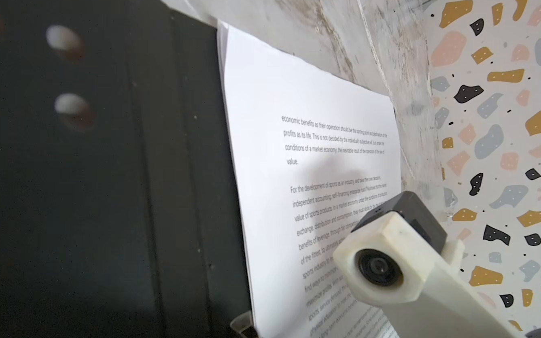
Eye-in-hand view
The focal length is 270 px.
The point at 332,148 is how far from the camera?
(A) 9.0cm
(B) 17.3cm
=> (B)
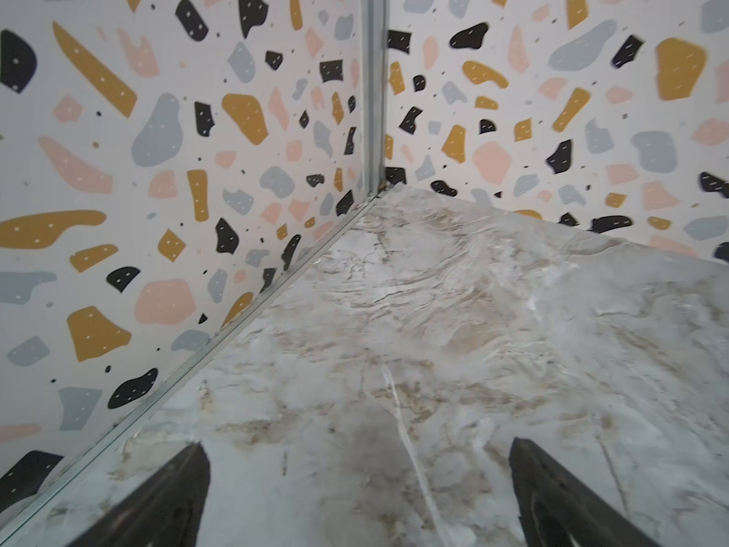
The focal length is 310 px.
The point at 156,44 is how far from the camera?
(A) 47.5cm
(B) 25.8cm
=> (B)
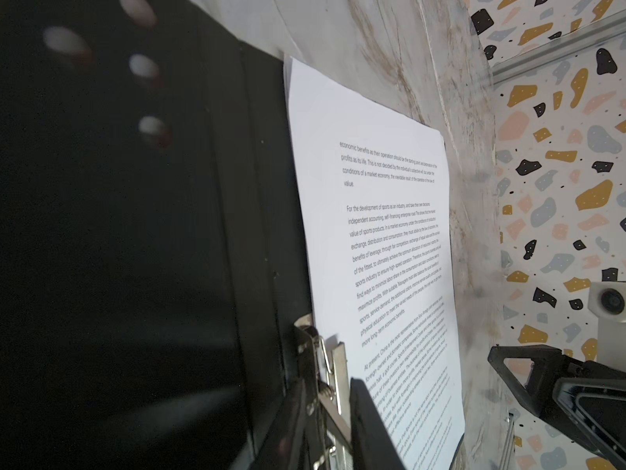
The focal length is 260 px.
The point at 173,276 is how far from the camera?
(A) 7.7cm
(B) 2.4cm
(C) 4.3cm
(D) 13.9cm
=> (A)
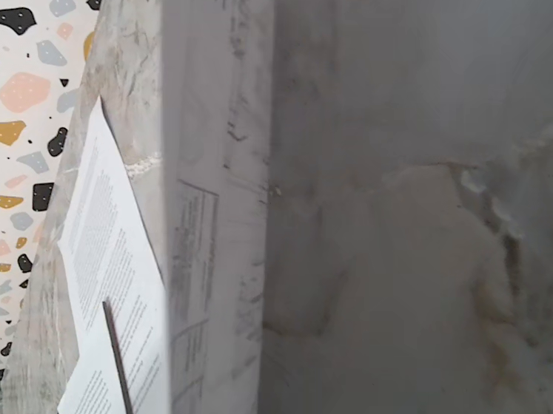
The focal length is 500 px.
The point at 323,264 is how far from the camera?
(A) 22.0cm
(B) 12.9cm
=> (A)
